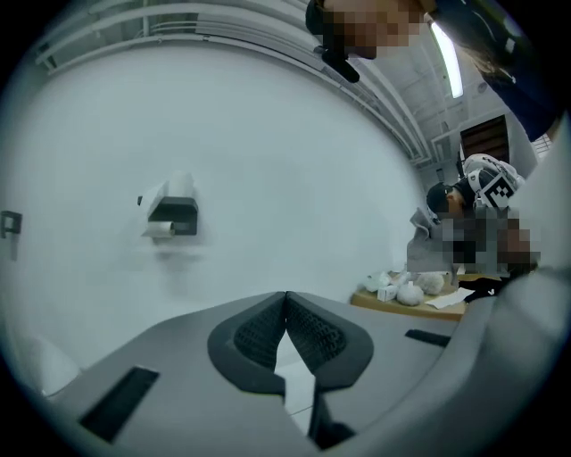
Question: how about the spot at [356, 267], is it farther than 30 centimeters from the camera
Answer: Yes.

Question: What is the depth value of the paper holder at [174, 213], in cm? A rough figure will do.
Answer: Its depth is about 36 centimeters.

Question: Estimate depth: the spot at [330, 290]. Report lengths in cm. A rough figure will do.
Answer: It's roughly 63 centimeters from the lens.

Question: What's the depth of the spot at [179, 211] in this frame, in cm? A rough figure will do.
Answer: It's 36 centimeters away.

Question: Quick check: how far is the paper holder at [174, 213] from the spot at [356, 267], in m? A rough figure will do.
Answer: 0.91 meters

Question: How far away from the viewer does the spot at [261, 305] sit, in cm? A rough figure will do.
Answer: 8 centimeters.

